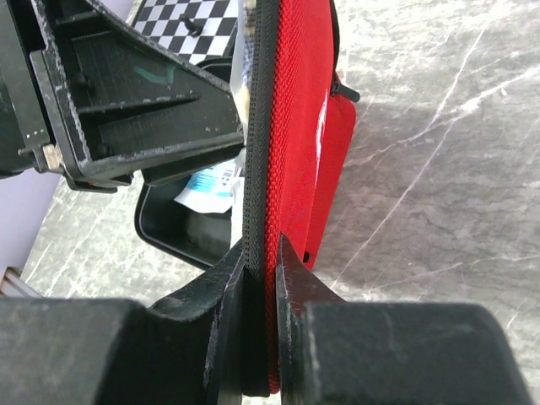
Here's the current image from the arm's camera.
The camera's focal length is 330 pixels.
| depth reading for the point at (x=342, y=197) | 39 cm |
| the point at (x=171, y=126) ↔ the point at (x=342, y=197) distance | 28 cm |
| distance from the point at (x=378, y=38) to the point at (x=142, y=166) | 39 cm |
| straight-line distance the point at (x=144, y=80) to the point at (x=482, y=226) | 32 cm |
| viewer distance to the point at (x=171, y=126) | 14 cm |
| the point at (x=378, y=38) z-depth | 42 cm |
